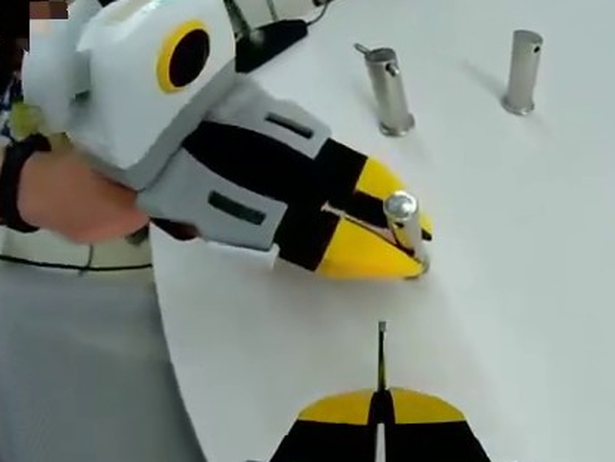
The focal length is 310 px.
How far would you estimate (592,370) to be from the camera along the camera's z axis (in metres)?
0.097

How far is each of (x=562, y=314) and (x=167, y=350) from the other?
27.8 centimetres

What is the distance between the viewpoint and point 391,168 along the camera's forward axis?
0.653 ft

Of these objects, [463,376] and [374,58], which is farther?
[374,58]

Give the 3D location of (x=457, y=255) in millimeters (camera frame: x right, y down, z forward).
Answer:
(82, 13, 157)

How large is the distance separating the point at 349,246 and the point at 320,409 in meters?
0.065

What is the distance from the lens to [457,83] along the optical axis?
21.1 cm

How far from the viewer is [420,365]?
141mm

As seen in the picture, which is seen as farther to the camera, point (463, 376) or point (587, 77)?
point (587, 77)

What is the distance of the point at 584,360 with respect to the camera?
10.2 cm

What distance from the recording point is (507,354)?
124 mm

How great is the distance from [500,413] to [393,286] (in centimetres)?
9.1

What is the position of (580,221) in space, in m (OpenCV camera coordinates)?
(0.156, -0.009, 0.131)

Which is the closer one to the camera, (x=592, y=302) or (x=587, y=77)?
(x=592, y=302)

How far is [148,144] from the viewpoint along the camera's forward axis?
0.103 metres

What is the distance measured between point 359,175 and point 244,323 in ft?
0.392

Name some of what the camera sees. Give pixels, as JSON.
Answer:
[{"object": "cotter pin", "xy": [380, 357]}]

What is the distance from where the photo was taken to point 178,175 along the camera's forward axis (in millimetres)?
125
